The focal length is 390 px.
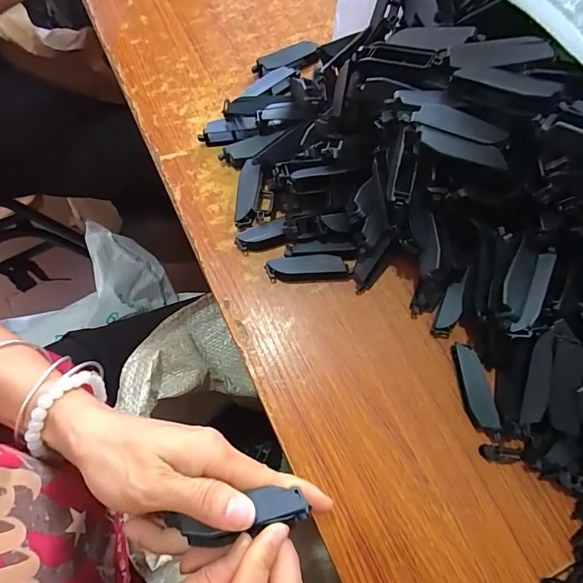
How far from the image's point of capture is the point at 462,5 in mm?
306

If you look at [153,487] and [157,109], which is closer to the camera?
[153,487]

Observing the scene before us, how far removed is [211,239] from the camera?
36.7cm

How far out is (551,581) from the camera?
0.284 metres

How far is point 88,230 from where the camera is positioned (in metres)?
0.607

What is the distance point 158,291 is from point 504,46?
0.588 metres

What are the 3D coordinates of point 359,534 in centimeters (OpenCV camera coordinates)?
(5.1, 18.2, 29.5)

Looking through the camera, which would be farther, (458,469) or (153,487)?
(458,469)

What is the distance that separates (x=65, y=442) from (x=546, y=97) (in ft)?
1.191

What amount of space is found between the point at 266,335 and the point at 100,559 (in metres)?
0.188

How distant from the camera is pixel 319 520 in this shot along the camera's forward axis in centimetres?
29.6

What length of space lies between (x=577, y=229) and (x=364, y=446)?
221 millimetres

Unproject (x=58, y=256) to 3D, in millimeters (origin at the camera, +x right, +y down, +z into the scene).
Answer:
(-504, -76, 851)

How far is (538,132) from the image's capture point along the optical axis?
0.260 meters

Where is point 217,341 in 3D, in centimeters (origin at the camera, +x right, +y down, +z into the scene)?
(-8.7, 5.9, 46.5)

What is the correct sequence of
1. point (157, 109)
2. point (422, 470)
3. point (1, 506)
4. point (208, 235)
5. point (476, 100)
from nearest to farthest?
point (1, 506), point (476, 100), point (422, 470), point (208, 235), point (157, 109)

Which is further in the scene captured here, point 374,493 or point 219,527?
point 374,493

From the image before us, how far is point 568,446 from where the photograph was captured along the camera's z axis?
282mm

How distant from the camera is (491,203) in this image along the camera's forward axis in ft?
0.973

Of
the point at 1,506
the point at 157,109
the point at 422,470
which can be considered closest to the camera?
the point at 1,506

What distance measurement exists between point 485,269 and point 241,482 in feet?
0.788

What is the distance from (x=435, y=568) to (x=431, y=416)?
10.6 cm

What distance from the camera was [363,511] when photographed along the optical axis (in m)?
0.300
